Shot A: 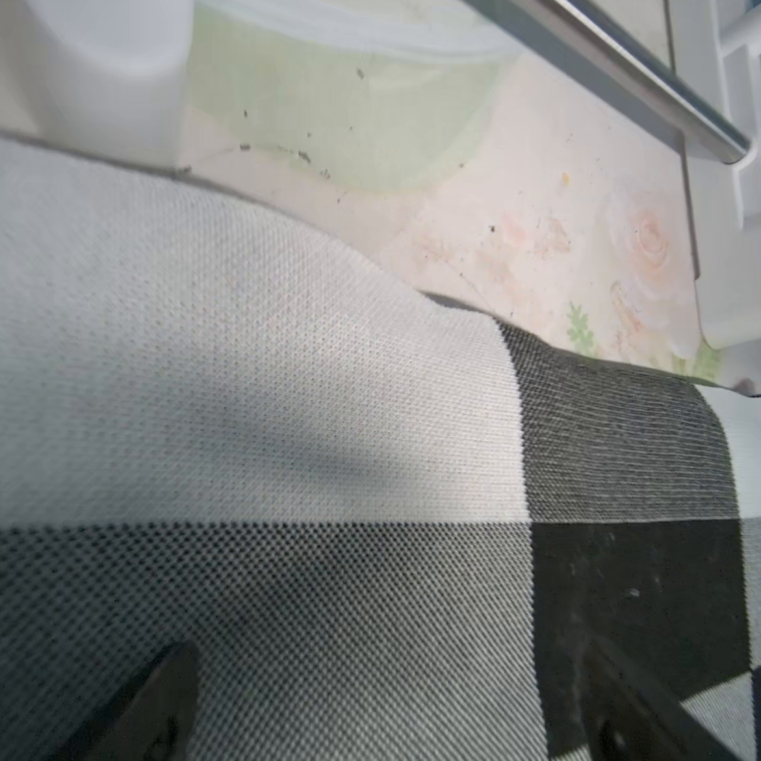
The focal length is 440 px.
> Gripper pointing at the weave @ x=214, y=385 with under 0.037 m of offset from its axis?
No.
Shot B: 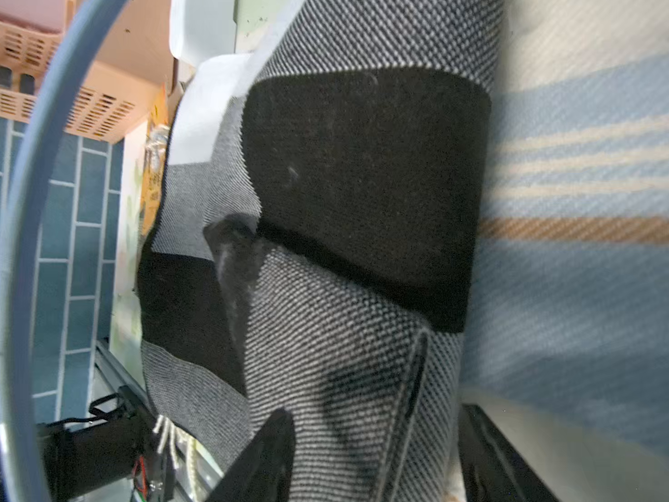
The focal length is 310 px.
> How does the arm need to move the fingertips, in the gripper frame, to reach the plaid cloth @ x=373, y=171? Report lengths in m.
Right 0.001 m, up 0.060 m, forward 0.049 m.
